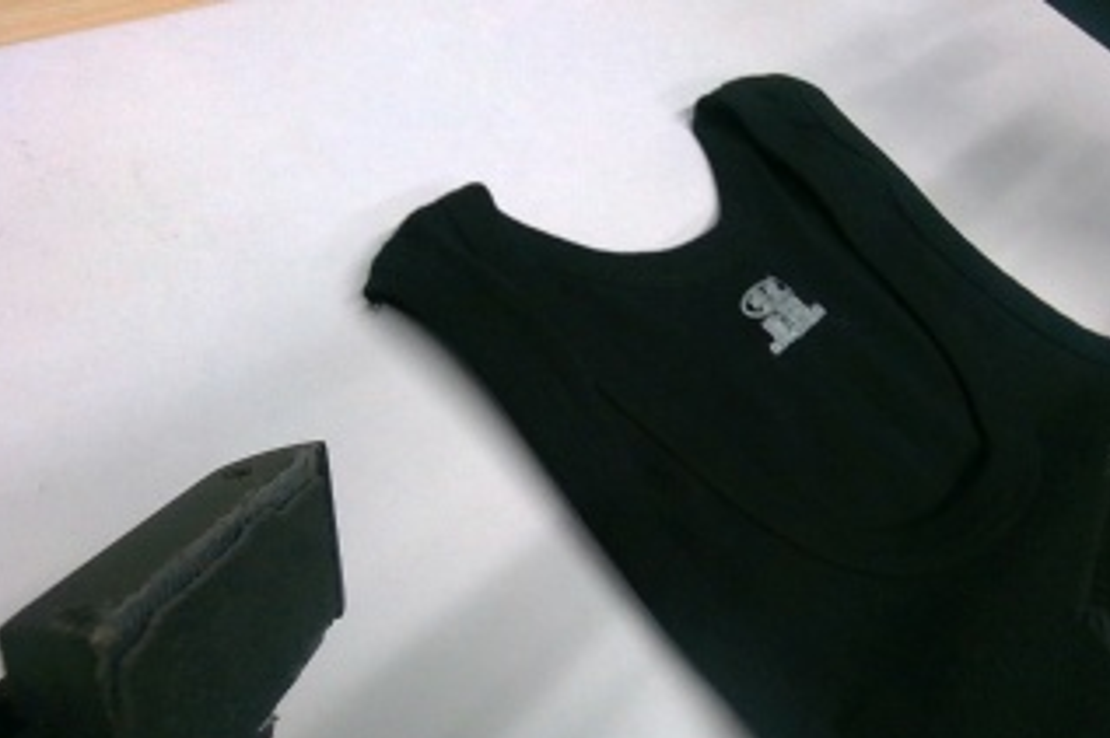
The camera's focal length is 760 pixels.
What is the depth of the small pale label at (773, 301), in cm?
26.0
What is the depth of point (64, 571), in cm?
15.3
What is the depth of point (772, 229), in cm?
27.6
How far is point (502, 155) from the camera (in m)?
0.26
